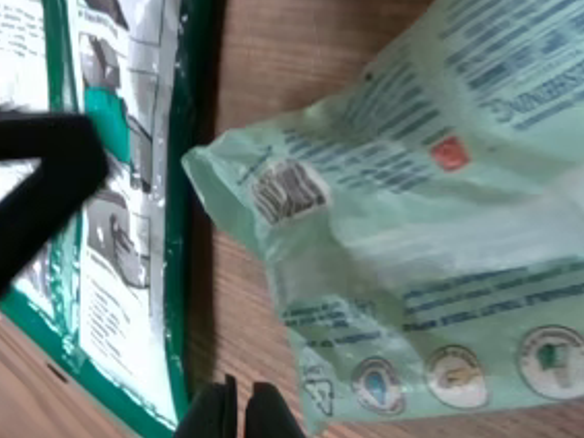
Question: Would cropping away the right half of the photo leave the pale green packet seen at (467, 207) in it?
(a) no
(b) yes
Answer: (a)

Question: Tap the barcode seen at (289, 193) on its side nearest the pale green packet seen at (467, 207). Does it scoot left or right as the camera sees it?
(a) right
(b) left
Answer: (b)

